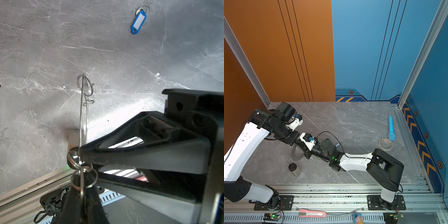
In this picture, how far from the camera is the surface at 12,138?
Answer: 0.297 m
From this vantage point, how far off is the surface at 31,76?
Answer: 0.277 m
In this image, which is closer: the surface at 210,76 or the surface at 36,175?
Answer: The surface at 36,175
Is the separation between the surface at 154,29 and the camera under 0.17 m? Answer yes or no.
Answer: No
